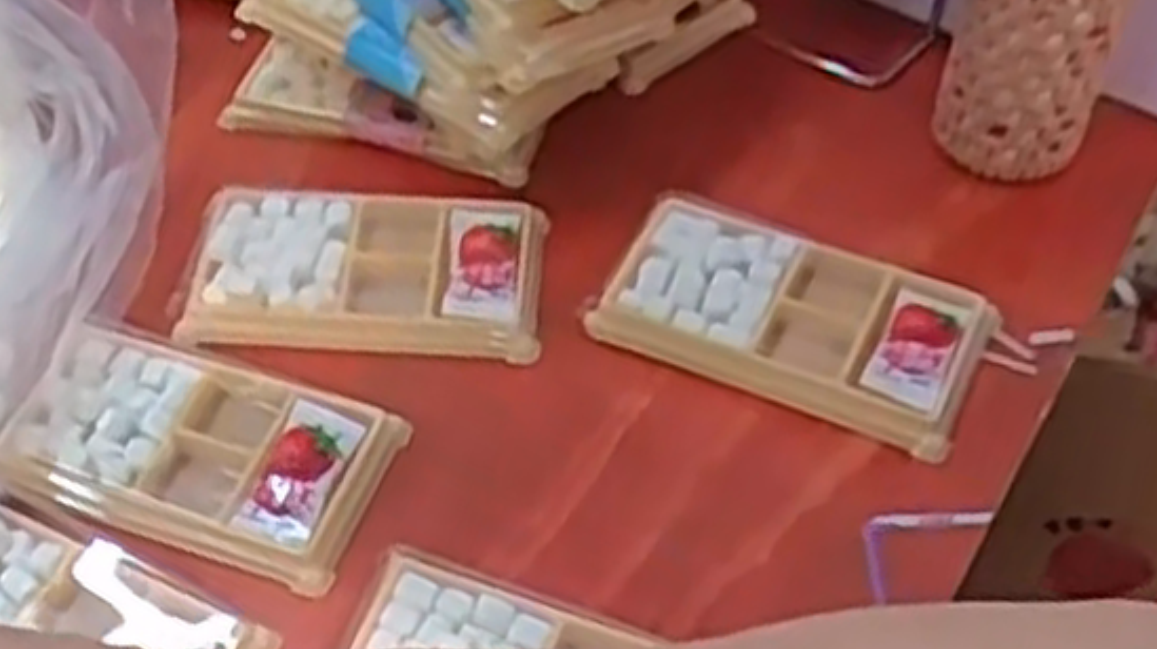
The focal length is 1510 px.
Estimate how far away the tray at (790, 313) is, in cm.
56.6
